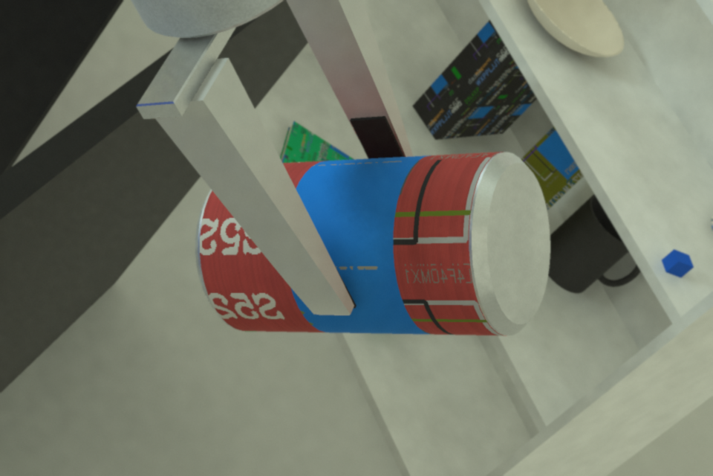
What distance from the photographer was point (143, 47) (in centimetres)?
220.9

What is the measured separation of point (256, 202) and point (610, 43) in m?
1.54

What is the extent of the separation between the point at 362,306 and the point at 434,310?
2.8cm

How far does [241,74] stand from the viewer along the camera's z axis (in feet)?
4.13

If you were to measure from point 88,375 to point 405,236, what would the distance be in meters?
1.30

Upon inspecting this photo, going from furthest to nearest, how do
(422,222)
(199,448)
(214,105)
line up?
1. (199,448)
2. (422,222)
3. (214,105)

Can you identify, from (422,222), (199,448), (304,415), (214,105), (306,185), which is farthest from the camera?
(304,415)

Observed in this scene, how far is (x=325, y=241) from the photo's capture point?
1.679 feet

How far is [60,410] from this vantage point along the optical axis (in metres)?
1.68

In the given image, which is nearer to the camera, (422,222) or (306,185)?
(422,222)

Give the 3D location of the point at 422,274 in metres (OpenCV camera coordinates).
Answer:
(0.023, 0.013, 0.494)

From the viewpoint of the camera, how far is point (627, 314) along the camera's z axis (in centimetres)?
202.3

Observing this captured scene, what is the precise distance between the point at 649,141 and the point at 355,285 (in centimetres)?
141.8

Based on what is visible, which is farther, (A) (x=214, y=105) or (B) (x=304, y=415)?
(B) (x=304, y=415)

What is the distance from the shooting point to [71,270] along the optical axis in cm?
129.3

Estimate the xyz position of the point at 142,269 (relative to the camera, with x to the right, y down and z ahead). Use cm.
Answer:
(-28.6, 4.2, 190.3)

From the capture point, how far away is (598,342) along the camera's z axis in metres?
1.96

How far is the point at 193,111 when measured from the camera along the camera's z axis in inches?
17.05

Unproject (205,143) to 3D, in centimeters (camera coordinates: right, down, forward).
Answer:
(-4.7, -2.9, 44.6)

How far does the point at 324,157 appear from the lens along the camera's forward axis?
2.26 m

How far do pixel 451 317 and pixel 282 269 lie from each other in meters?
0.06

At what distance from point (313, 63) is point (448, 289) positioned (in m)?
1.97

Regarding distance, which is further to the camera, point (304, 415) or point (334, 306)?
point (304, 415)
